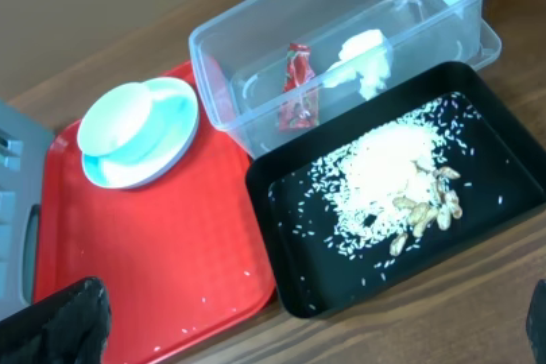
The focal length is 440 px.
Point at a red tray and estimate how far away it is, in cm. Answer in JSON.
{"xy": [165, 239], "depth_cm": 50.7}
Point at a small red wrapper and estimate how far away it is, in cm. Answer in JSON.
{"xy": [299, 111], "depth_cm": 45.9}
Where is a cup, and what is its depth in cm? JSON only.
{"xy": [120, 132], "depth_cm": 55.1}
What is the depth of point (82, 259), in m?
0.532
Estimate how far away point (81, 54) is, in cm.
80.1
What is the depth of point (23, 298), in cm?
49.7
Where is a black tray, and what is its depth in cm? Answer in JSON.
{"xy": [508, 169], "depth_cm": 42.0}
